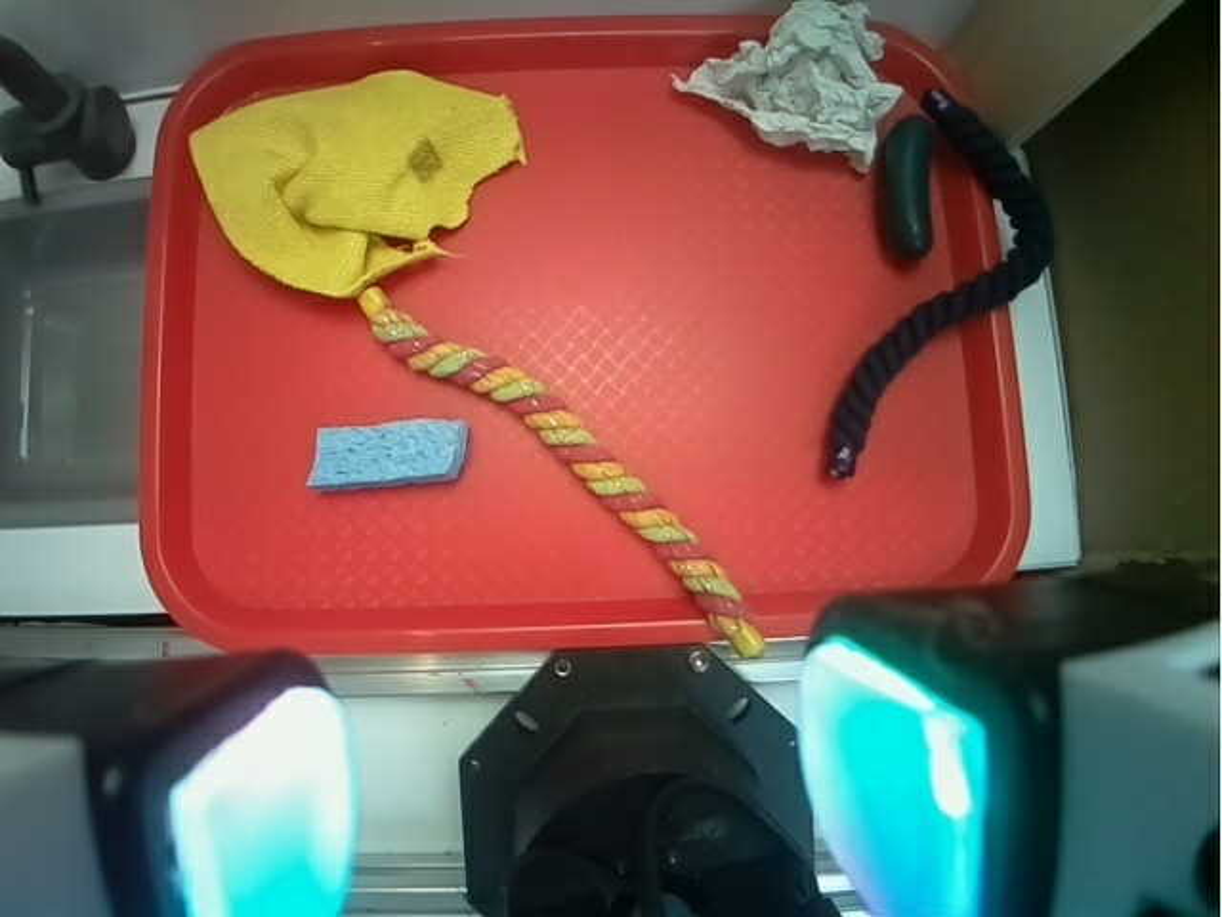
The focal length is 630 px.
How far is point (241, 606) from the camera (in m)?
0.28
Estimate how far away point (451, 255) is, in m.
0.29
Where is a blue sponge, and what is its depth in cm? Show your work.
Pixel: (390, 455)
Opposite edges: (313, 461), (467, 447)
Size in the image = sqrt((467 - 313)**2 + (461 - 447)**2) = 155 px
True size ~ 6.9 cm
Distance from the camera = focal length * true size / size in the image = 630 * 6.9 / 155 = 28.0 cm
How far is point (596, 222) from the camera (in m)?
0.29
